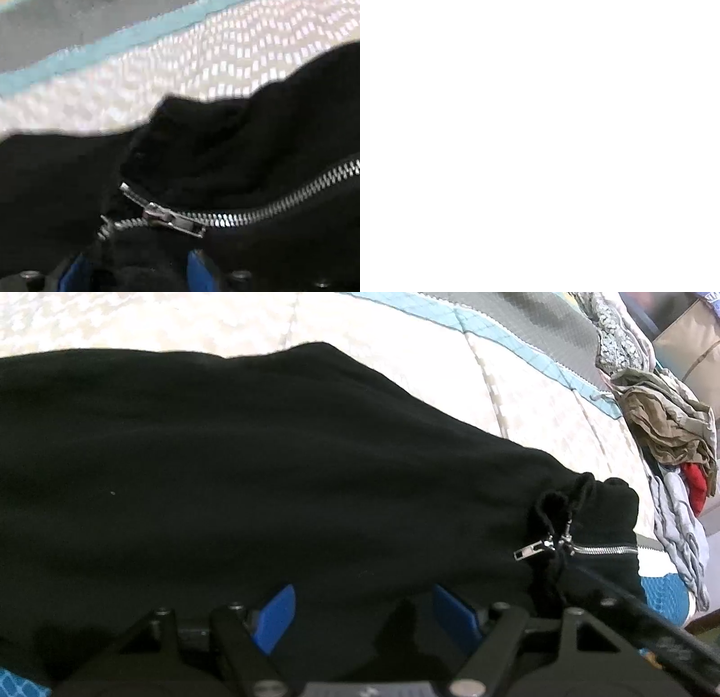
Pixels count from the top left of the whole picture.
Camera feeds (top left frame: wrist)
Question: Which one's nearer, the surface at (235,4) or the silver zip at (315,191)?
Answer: silver zip at (315,191)

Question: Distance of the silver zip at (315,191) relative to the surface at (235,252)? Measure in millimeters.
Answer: 41

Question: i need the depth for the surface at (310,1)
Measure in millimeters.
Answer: 355

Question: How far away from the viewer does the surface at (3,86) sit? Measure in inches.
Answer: 23.4

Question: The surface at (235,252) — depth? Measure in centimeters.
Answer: 14.4

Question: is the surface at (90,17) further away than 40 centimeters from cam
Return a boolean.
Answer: True

